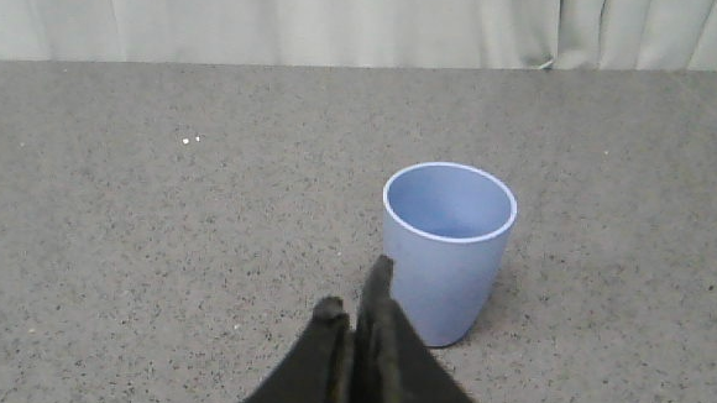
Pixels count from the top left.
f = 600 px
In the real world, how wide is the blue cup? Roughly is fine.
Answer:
7 cm
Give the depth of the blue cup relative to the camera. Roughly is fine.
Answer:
41 cm
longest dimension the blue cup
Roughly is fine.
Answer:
12 cm
